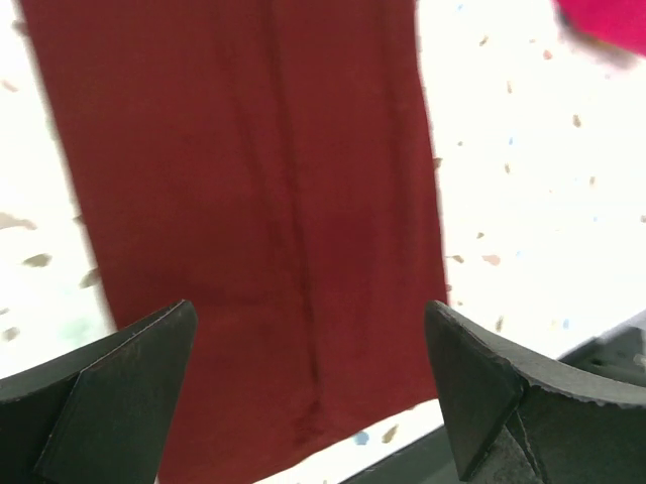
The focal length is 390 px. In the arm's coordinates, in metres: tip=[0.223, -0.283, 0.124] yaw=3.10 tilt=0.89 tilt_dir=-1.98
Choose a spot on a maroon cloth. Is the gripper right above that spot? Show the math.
Maroon cloth: at (245, 136)
Where the gripper would land: (242, 278)
Error right in the image ≈ 0.001 m
Error up in the image ≈ 0.088 m
Image right, in the arm's axes = (cos(yaw), sin(yaw)) = (cos(3.10), sin(3.10)) = (-0.999, 0.042)
Image up, in the arm's axes = (-sin(yaw), cos(yaw)) = (-0.042, -0.999)
Move = error right * image right + error up * image up = 0.001 * (-0.999, 0.042) + 0.088 * (-0.042, -0.999) = (-0.005, -0.088) m
New position = tip + move = (0.223, -0.283) + (-0.005, -0.088) = (0.218, -0.371) m
Distance to move = sqrt((-0.005)^2 + (-0.088)^2) = 0.088 m
Lined up (within 0.02 m)? 0.088 >= 0.02, so no
